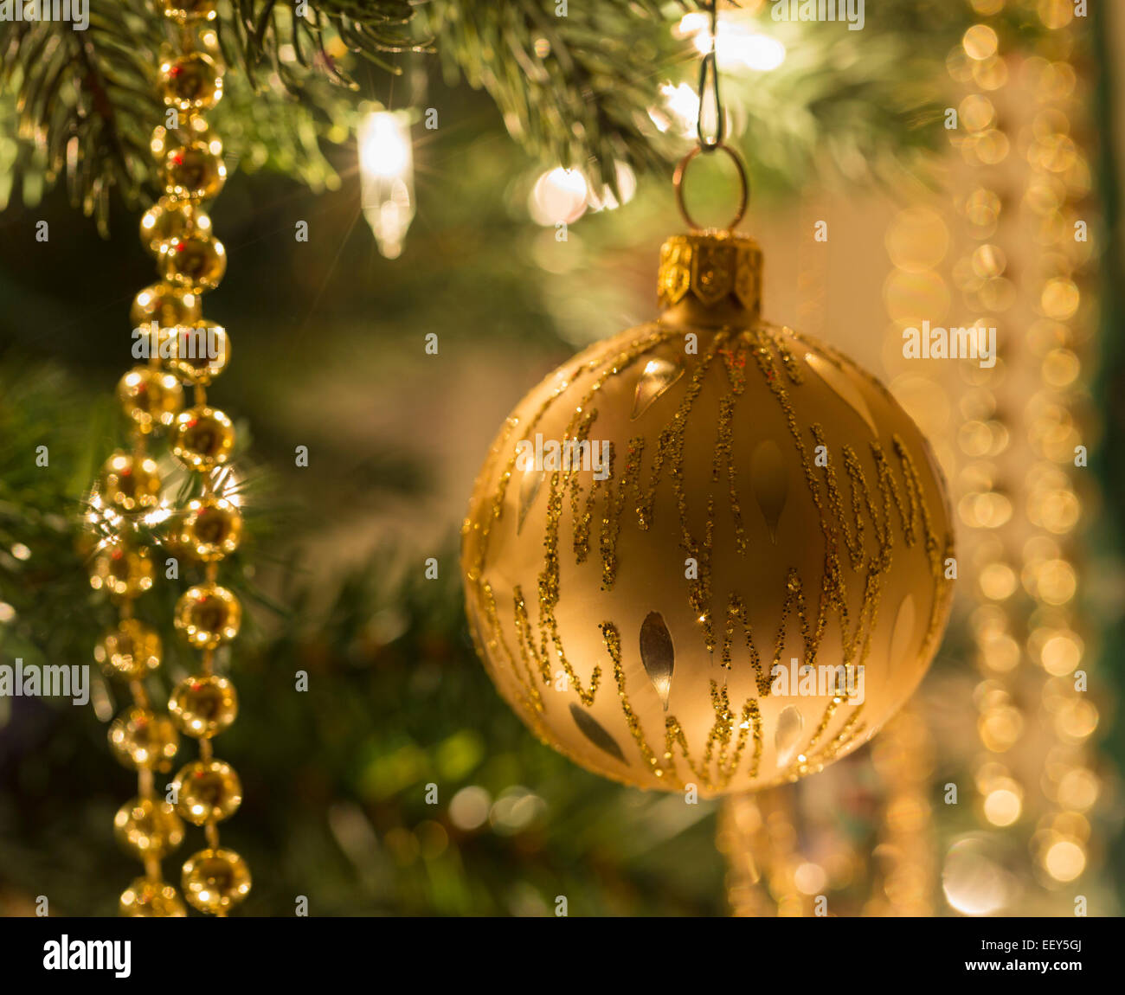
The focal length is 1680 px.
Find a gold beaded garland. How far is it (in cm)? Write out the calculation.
Pixel: (189, 526)
Edges: (169, 911), (183, 0)
Span in the image = √((183 − 169)² + (911 − 0)²) = 911 px
Physical span ≈ 11.4 cm
Distance from the camera = focal length × physical span ÷ span in the image = 1680 × 11.4 ÷ 911 = 21.0 cm
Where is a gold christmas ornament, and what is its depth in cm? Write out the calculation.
Pixel: (709, 542)
Edges: (686, 785), (723, 146)
Span in the image = √((723 − 686)² + (785 − 146)²) = 640 px
Physical span ≈ 7.4 cm
Distance from the camera = focal length × physical span ÷ span in the image = 1680 × 7.4 ÷ 640 = 19.4 cm
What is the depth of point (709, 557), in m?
0.189
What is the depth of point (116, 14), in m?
0.216
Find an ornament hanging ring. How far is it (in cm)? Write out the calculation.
Pixel: (741, 179)
Edges: (676, 168), (748, 202)
Span in the image = √((748 − 676)² + (202 − 168)²) = 80 px
Physical span ≈ 1.0 cm
Distance from the camera = focal length × physical span ÷ span in the image = 1680 × 1.0 ÷ 80 = 21.0 cm
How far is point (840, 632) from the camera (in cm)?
19.2
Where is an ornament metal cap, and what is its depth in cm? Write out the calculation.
Pixel: (710, 279)
Edges: (657, 282), (761, 276)
Span in the image = √((761 − 657)² + (282 − 276)²) = 104 px
Physical span ≈ 1.3 cm
Distance from the camera = focal length × physical span ÷ span in the image = 1680 × 1.3 ÷ 104 = 21.0 cm
